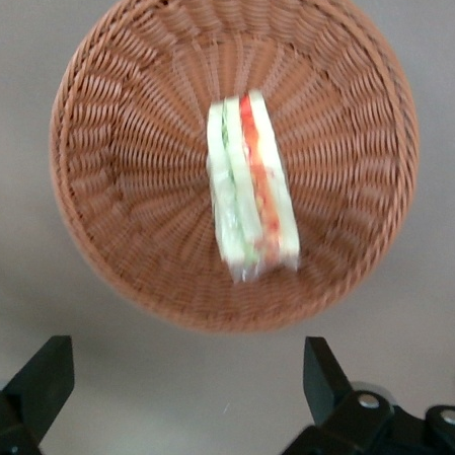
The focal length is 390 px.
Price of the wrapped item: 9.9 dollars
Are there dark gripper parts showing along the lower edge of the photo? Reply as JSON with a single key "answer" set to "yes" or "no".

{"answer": "yes"}

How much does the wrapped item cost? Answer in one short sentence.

The wrapped item costs 9.9 dollars.

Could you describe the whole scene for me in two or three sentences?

A round, reddish-brown wicker basket sits on a plain grey surface, and inside it is what looks like a wrapped sandwich with pale bread and red and green filling. Two black gripper fingers reach in from the bottom corners of the view.

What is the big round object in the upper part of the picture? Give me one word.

Basket

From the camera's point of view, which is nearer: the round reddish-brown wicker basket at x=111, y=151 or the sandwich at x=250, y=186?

The sandwich.

